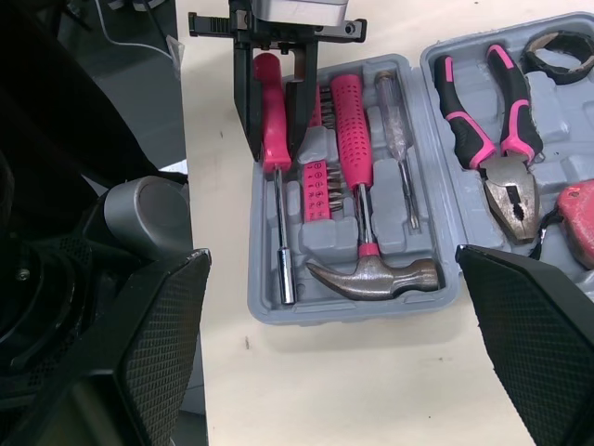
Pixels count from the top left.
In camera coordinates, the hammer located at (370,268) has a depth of 8.6 inches.
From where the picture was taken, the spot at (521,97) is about 9.5 inches away.
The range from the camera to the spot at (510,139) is 8.9 inches.
